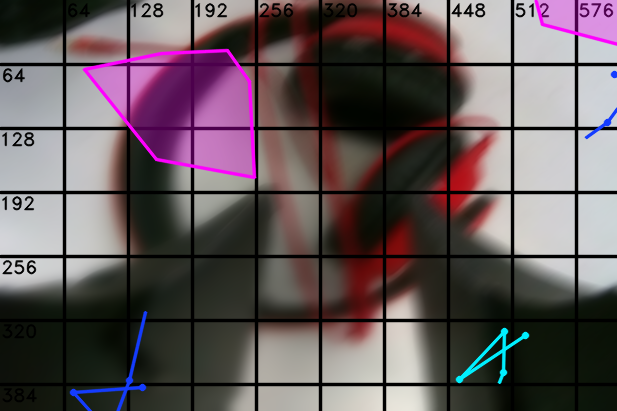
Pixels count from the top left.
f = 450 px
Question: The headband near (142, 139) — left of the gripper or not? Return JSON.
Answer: {"estimate": true}

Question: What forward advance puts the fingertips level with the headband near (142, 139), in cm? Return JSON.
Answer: {"estimate_cm": 6.5}

